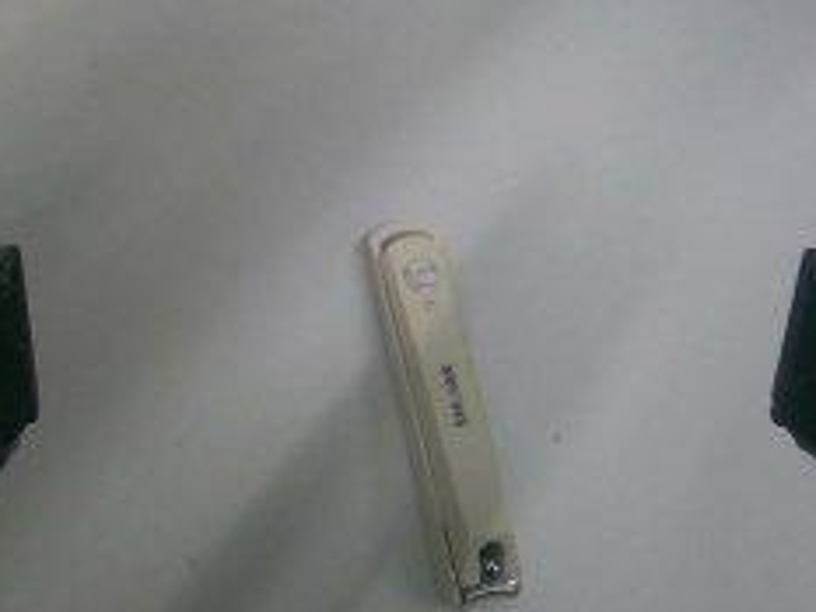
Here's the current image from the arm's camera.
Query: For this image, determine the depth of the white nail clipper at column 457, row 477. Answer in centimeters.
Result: 13.3 cm
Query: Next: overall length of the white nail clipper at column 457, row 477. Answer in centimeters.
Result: 7.2 cm
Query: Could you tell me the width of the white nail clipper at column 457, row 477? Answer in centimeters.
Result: 1.6 cm
